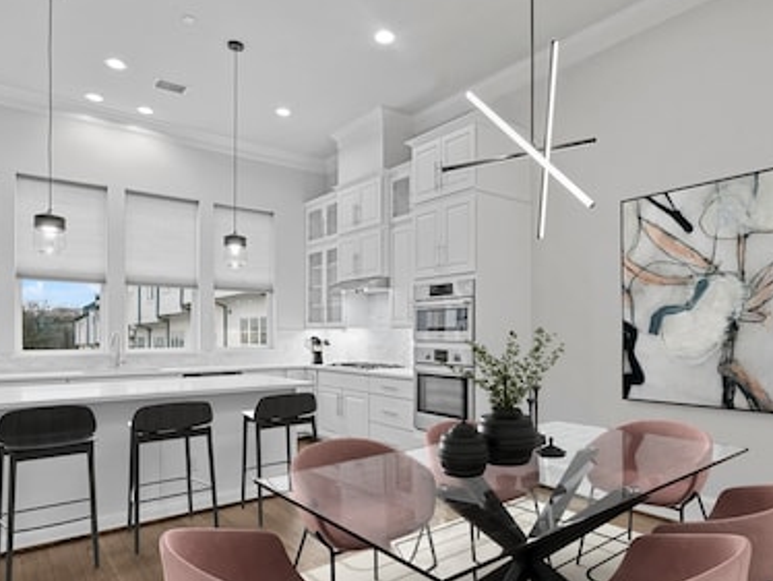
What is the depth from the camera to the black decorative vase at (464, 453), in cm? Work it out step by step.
Edge pixels: (464, 421), (464, 478)
Real span across the line of sight ~ 21.3 cm
Apparent span = 478 - 421 = 57 px
Focal length ~ 560 px
Distance from the camera = focal length * real span / apparent span = 560 * 21.3 / 57 = 209.3 cm
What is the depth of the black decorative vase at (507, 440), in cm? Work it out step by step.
Edge pixels: (510, 407), (510, 466)
Real span across the line of sight ~ 23.0 cm
Apparent span = 466 - 407 = 59 px
Distance from the camera = focal length * real span / apparent span = 560 * 23.0 / 59 = 218.3 cm
